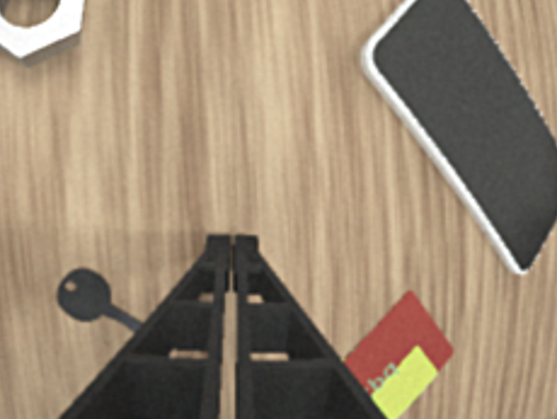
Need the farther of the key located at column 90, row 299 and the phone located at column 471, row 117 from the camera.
the phone
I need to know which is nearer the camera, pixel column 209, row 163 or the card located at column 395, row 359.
pixel column 209, row 163
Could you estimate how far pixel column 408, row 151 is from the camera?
21.4 cm
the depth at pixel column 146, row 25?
16.6 cm
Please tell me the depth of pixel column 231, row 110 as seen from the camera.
18.1 cm
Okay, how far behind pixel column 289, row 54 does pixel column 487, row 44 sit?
3.2 cm
